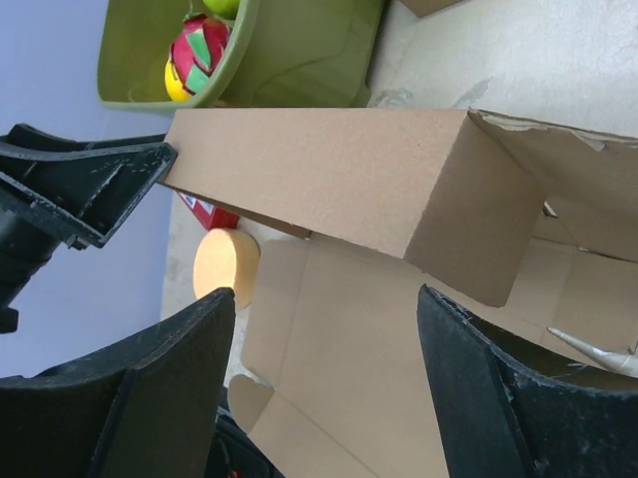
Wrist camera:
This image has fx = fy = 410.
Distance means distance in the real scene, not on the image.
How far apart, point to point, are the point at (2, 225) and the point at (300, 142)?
22.6 centimeters.

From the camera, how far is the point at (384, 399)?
36.1 centimeters.

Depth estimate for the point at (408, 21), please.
39.1 centimeters.

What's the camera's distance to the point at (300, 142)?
20.2 centimeters.

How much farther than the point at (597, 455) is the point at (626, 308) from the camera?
18.9 centimeters.

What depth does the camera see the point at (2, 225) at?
28.0 centimeters.

